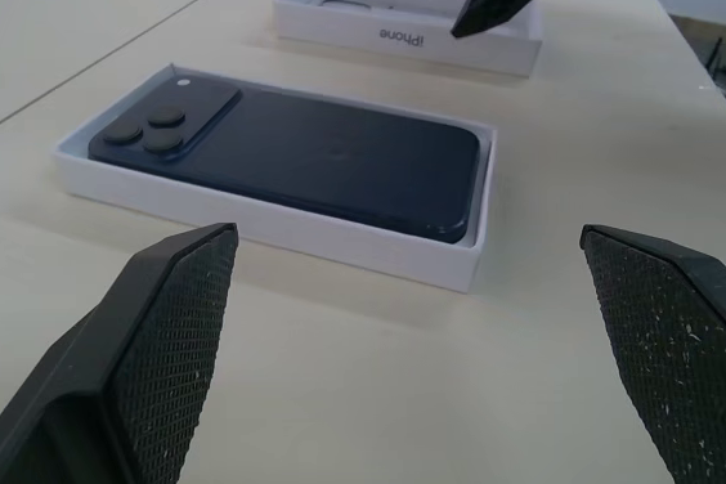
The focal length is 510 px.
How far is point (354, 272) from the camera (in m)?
0.20
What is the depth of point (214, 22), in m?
0.39
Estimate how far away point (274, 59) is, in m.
0.35
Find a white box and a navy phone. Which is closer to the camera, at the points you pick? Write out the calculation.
White box: at (403, 21), depth ≈ 32.9 cm
Navy phone: at (357, 178), depth ≈ 20.2 cm
Depths: 20.2 < 32.9
Closer: navy phone
